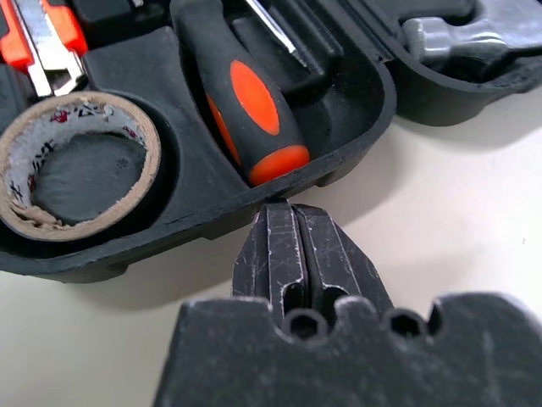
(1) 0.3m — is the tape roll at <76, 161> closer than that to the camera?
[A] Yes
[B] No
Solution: [A]
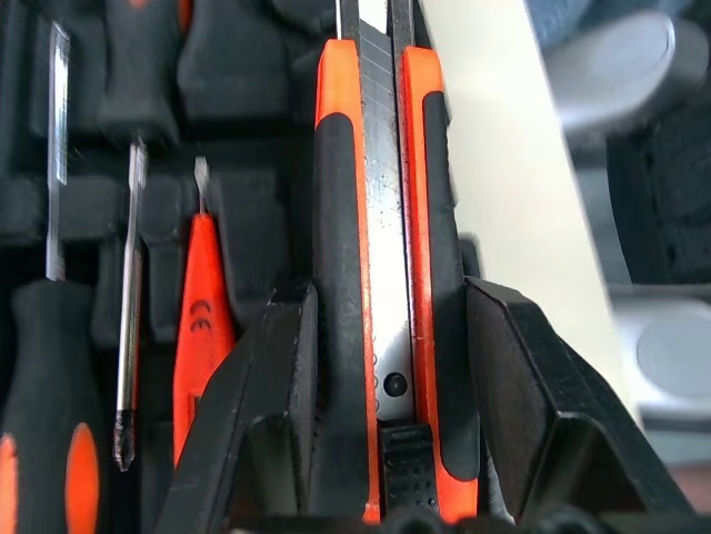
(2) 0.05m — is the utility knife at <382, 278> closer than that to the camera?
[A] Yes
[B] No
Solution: [B]
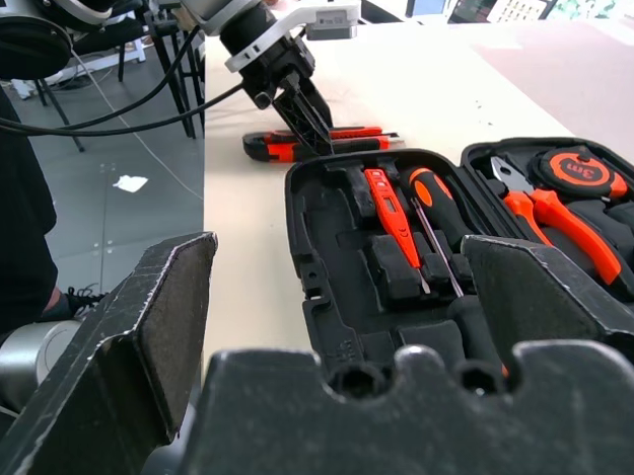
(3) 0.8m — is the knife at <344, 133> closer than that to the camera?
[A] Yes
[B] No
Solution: [A]
